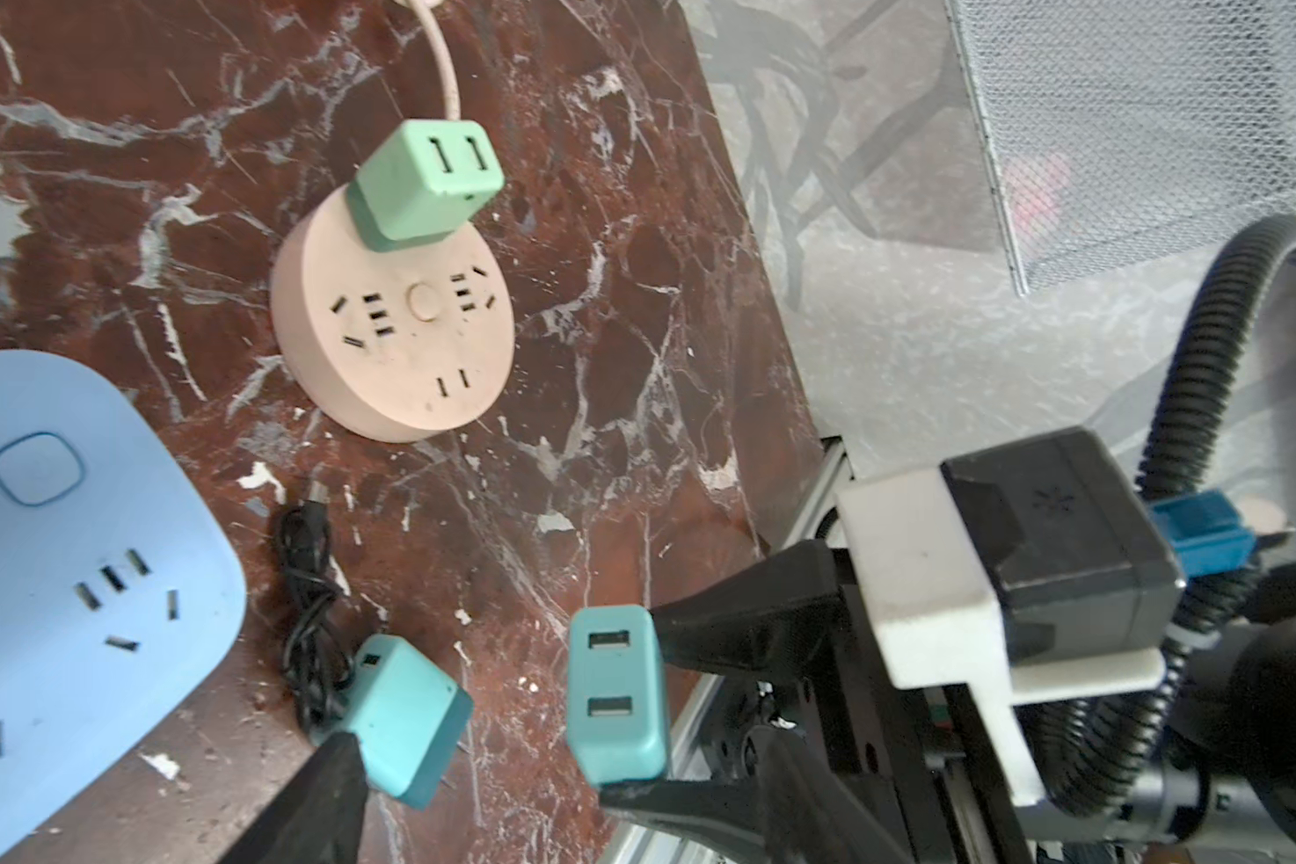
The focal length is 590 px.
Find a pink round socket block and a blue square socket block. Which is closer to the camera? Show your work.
Pink round socket block: at (396, 322), depth ≈ 23.6 cm
Blue square socket block: at (619, 709), depth ≈ 16.5 cm
Depths: 16.5 < 23.6
Answer: blue square socket block
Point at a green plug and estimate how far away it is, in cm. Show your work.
Position in the image: (432, 175)
Opposite edges: (361, 237), (483, 128)
Size in the image = √((483 - 361)² + (237 - 128)²) = 164 px
True size ≈ 6.0 cm
Distance from the camera = focal length × true size / size in the image = 590 × 6.0 / 164 = 21.6 cm
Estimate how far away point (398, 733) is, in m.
0.21
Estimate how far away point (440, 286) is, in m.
0.26
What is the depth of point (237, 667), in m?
0.20
